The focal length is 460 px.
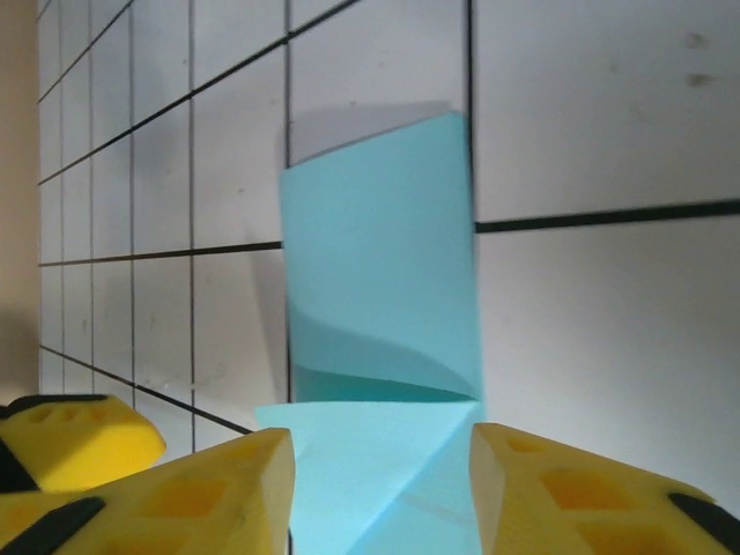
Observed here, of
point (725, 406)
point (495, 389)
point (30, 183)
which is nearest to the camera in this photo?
point (725, 406)

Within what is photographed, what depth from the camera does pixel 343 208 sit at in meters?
0.194

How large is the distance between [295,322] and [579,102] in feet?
0.485

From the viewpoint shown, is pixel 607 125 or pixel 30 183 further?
pixel 30 183

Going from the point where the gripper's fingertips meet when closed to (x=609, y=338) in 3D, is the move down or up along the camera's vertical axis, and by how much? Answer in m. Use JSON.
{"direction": "up", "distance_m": 0.019}

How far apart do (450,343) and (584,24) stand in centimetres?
10.5

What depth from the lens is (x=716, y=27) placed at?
108mm

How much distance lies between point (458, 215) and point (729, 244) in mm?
75

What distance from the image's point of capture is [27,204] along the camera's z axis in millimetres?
611

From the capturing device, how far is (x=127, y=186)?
1.183ft

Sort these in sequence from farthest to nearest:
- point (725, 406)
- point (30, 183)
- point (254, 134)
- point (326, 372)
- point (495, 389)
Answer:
point (30, 183) > point (254, 134) > point (326, 372) > point (495, 389) > point (725, 406)

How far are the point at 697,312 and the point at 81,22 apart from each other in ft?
1.811

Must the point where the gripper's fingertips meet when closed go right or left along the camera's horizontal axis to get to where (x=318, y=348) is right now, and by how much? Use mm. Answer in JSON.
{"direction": "left", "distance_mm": 25}

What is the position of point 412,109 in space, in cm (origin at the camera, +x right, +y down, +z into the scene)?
(1.6, -6.4, 16.9)

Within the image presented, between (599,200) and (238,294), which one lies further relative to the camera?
(238,294)

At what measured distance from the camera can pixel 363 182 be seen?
186 mm

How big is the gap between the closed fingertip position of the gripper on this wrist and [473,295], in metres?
0.075

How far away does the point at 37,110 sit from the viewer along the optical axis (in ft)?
1.844

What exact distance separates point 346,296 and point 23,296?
0.630m

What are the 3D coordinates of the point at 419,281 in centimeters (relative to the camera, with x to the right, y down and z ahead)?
(1.8, 0.0, 16.8)

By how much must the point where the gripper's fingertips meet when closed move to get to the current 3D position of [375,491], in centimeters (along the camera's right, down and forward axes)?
(0.0, 5.0, 9.0)

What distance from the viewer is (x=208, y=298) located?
27.4 cm

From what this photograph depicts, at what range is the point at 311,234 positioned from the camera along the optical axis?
0.685ft

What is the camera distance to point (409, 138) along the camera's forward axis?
0.557 ft

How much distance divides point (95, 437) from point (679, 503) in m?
0.195

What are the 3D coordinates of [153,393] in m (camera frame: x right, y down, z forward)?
(-0.159, 0.082, 0.333)
